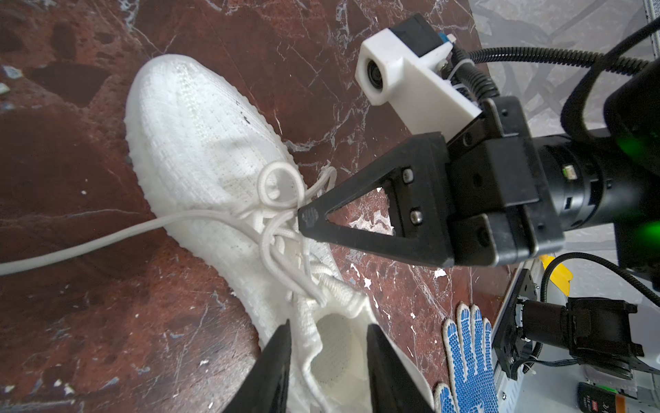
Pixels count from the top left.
<question>Please tell me whether point <139, 132> or point <515, 43> is farther from the camera.</question>
<answer>Point <515, 43>, it's more distant.</answer>
